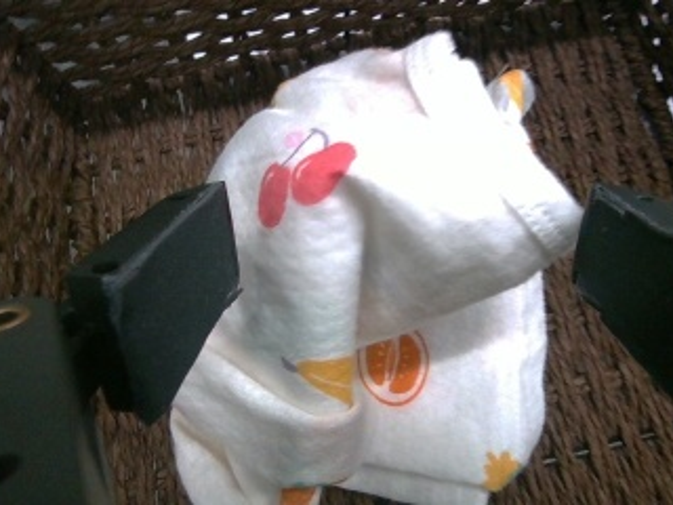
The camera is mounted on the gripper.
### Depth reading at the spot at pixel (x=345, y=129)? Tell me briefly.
Maybe 0.110 m.

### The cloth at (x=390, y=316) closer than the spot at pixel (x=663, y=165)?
Yep

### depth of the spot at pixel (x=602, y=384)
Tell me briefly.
The depth is 0.156 m.

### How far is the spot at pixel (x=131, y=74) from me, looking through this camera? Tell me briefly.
Roughly 0.196 m.

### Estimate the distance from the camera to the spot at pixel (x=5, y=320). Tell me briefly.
Around 0.071 m.

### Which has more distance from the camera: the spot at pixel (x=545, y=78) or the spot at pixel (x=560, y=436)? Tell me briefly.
The spot at pixel (x=545, y=78), it's more distant.

